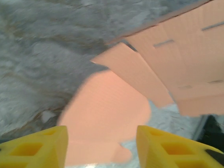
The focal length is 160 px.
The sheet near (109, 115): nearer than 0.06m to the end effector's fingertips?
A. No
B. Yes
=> A
